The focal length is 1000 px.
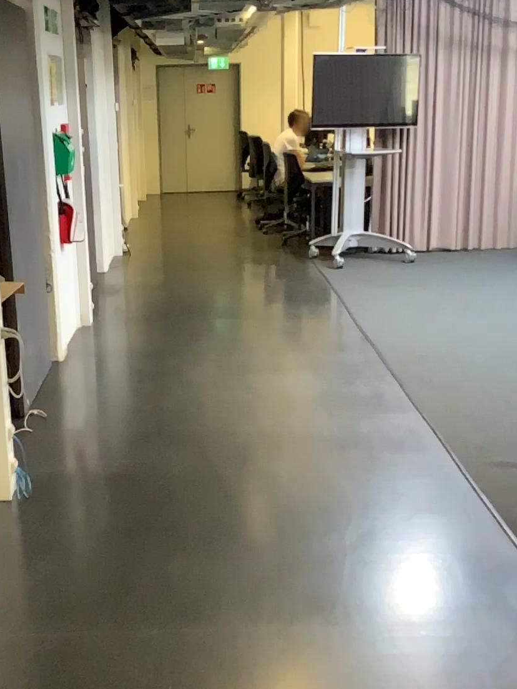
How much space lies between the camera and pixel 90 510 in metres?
3.91

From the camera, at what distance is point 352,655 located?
2887mm

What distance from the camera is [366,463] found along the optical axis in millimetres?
4393

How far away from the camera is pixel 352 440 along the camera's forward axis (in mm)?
4680

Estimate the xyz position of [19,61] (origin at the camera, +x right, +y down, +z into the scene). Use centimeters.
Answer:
(-116, -137, 481)

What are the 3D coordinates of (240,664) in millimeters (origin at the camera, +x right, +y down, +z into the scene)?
(-54, 924, 2838)

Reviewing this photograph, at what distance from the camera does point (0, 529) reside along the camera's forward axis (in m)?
3.71

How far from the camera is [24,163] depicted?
4.89 metres

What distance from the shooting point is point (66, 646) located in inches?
115

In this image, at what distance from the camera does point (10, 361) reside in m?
4.23

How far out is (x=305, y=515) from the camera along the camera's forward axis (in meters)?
3.87
